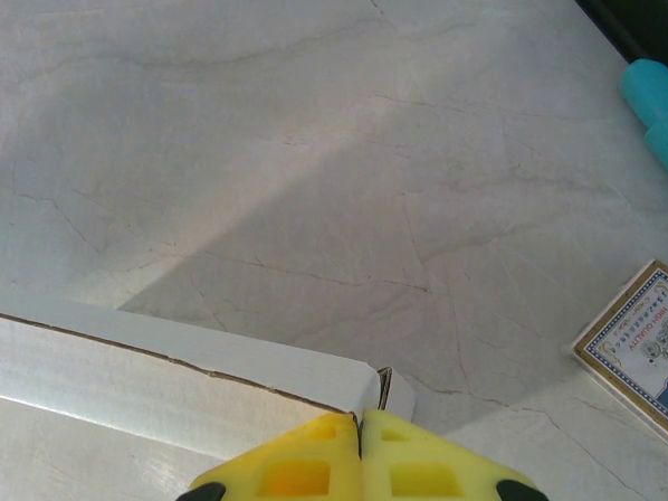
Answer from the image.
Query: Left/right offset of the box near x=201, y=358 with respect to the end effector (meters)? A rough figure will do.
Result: Left by 0.04 m.
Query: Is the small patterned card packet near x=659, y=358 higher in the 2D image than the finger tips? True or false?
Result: True.
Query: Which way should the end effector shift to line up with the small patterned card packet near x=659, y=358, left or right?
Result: Right.
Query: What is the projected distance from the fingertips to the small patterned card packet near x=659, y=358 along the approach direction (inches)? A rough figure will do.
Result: 3 in.
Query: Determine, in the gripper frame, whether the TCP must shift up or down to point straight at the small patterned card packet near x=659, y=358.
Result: Down.
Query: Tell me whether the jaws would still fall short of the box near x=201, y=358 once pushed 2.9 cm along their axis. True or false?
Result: False.
